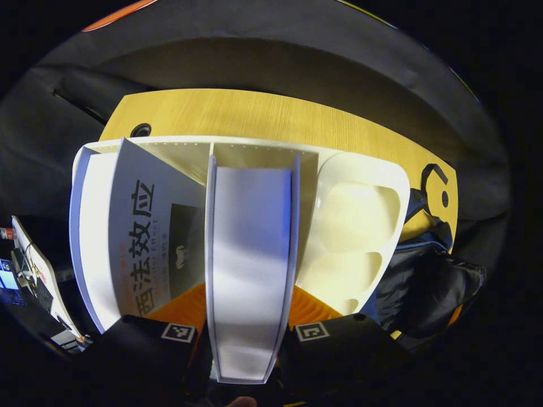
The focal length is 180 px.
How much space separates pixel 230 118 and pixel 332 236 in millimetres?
313

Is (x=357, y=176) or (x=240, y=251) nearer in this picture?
(x=240, y=251)

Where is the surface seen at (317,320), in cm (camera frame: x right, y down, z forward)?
(3.0, 7.5, 8.0)

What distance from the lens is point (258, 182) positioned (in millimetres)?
86

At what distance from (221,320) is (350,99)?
0.440 meters

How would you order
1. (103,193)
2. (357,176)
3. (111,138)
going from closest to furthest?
(103,193) < (357,176) < (111,138)

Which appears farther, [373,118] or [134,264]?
[373,118]

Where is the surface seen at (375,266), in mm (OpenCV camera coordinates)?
(106, 68, 146)

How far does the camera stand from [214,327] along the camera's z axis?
7.5 centimetres

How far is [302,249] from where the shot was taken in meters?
0.133

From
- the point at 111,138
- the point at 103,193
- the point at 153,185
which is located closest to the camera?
the point at 103,193

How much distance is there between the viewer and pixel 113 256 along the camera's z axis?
0.062 metres

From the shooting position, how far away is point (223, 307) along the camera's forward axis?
0.256 ft

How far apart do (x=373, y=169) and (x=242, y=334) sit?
158mm

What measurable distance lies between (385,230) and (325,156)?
94 mm

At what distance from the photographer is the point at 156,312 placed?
0.072m

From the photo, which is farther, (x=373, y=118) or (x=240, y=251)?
(x=373, y=118)

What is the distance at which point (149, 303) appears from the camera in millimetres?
87

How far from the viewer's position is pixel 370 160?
12.3 centimetres

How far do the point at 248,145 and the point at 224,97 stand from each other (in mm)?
307

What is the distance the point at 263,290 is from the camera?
0.081 metres

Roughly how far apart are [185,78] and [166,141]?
32.7 centimetres

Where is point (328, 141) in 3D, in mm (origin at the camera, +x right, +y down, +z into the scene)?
(120, -140, 332)
